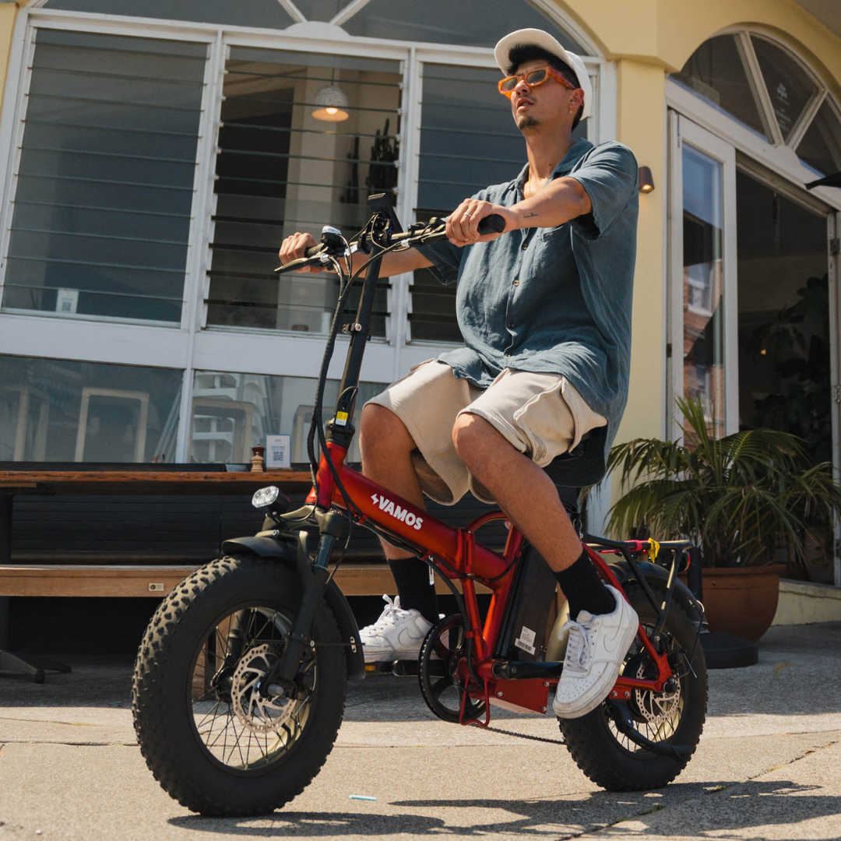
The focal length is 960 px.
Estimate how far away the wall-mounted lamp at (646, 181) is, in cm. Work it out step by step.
Edges: (645, 165), (645, 193)
Physical span ≈ 15.7 cm
Span in pixels = 193 - 165 = 28 px
Distance from the camera = focal length × physical span / span in pixels = 960 × 15.7 / 28 = 538.3 cm
